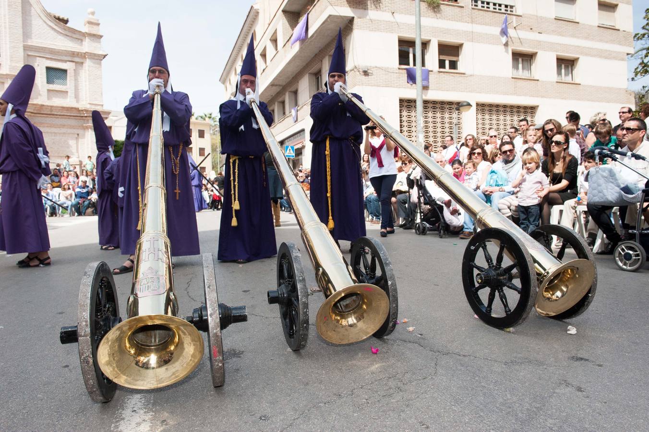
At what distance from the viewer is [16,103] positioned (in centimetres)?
567

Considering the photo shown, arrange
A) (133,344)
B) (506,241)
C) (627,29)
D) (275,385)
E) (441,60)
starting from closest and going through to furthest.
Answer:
1. (133,344)
2. (275,385)
3. (506,241)
4. (441,60)
5. (627,29)

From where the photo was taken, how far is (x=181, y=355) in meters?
1.89

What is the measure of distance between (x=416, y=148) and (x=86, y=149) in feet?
133

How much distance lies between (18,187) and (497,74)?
1963 centimetres

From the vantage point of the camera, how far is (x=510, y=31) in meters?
20.6

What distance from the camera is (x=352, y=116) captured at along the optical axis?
5129 millimetres

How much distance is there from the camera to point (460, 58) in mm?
20000

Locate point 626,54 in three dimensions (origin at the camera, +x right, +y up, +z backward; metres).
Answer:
(15.58, 8.37, -23.38)

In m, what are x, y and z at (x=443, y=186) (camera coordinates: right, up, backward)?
(0.85, 0.21, -3.24)

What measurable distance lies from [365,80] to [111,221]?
13443 mm

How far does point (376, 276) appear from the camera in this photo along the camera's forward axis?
2.70 meters

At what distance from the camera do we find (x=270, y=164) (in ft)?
28.5

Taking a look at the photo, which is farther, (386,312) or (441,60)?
(441,60)

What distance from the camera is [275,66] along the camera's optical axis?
82.1ft

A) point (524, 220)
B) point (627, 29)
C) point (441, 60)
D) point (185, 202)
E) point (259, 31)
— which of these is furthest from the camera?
point (259, 31)

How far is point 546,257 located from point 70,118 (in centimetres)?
4229

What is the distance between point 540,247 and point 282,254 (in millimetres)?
1552

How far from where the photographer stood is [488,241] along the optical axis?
286 centimetres

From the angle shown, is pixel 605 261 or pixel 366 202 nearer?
pixel 605 261

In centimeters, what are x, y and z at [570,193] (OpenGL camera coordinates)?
(351, 32, -645)

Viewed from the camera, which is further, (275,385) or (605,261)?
(605,261)

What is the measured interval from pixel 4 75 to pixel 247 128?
1545 inches
